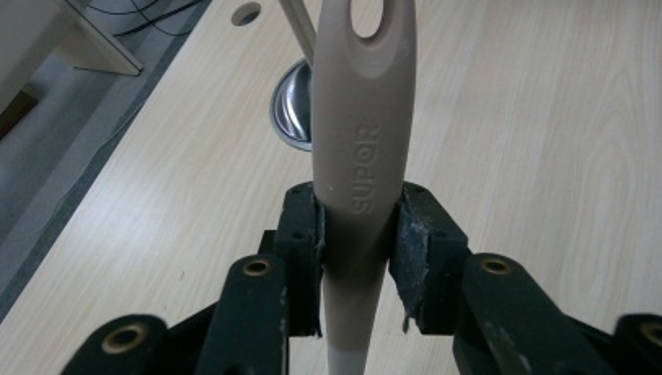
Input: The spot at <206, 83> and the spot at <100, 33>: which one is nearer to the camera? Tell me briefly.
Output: Looks like the spot at <206, 83>.
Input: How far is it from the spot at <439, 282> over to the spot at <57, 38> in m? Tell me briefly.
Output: Just about 1.868 meters.
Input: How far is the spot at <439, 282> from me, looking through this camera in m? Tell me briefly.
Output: Close to 0.079 meters.
